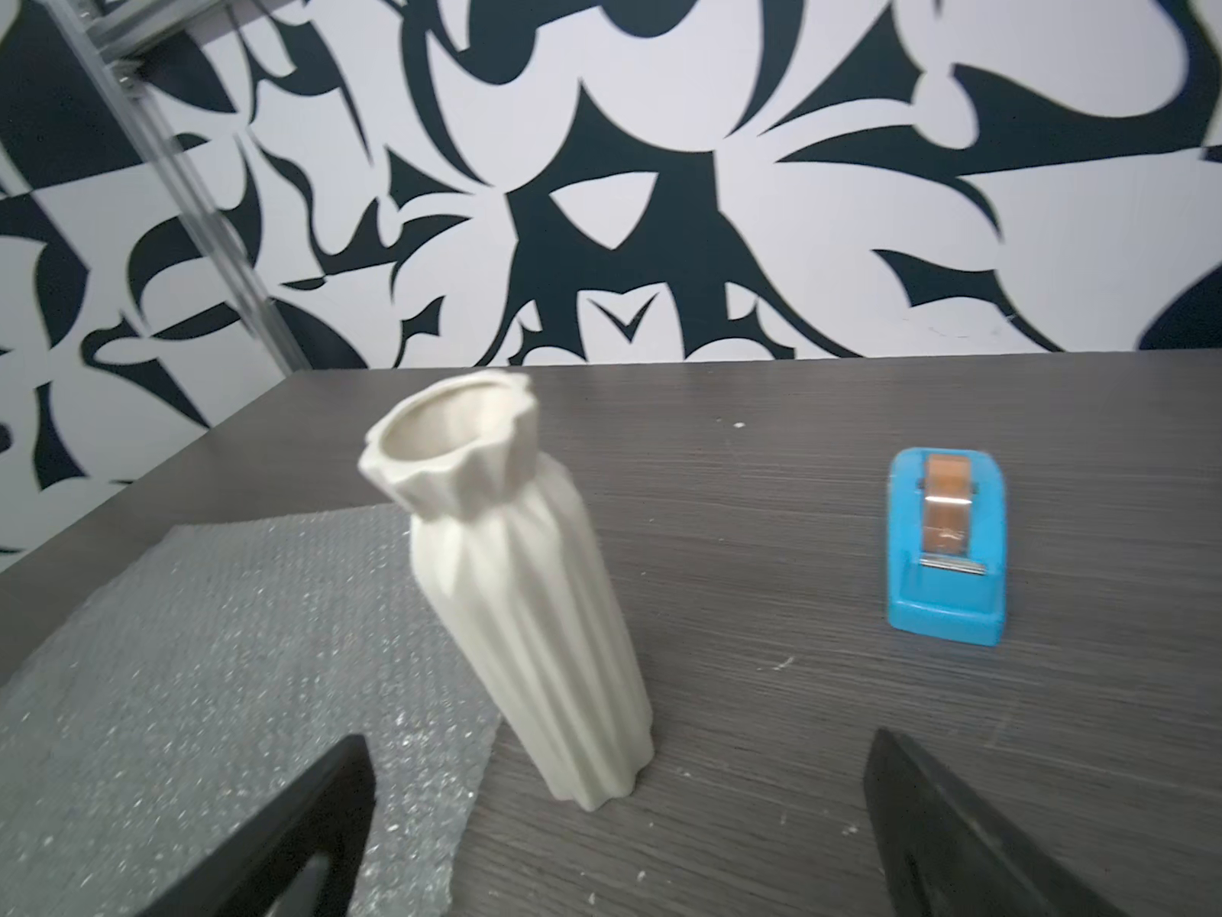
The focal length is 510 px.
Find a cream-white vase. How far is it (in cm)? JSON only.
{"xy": [502, 542], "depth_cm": 15.4}
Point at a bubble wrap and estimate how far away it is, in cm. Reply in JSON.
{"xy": [263, 641], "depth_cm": 36.9}
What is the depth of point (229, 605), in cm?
40.8
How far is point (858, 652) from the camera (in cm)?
26.4
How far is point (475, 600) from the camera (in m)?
0.157
